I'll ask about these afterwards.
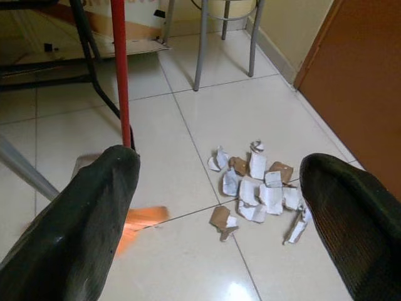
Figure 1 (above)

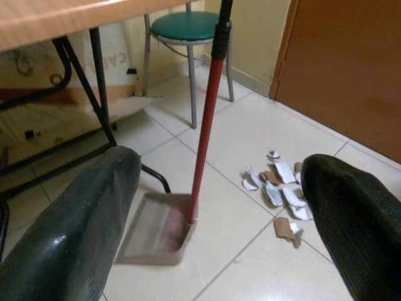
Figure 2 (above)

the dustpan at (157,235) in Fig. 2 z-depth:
0.85 m
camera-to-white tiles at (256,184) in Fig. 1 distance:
0.91 m
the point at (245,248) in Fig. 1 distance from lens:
0.79 m
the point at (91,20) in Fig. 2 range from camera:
0.28 m
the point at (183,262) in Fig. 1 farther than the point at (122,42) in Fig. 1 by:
0.31 m
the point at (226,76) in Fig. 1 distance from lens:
1.26 m
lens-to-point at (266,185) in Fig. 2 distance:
0.99 m
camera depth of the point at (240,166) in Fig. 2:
1.08 m
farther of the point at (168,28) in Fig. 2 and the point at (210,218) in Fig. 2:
the point at (168,28) in Fig. 2
